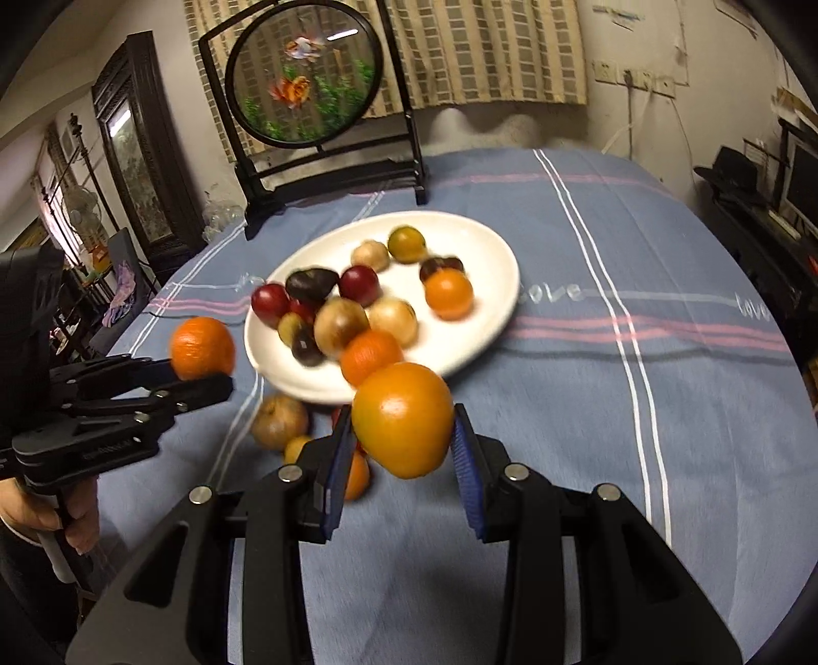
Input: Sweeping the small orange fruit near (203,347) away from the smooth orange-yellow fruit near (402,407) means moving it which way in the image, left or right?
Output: Left.
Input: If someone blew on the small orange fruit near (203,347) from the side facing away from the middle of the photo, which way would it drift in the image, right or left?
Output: Right.
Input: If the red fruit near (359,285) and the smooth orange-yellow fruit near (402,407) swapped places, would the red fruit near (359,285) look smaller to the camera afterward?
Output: No.
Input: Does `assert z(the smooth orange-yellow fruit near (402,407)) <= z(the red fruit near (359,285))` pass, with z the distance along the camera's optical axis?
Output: Yes.
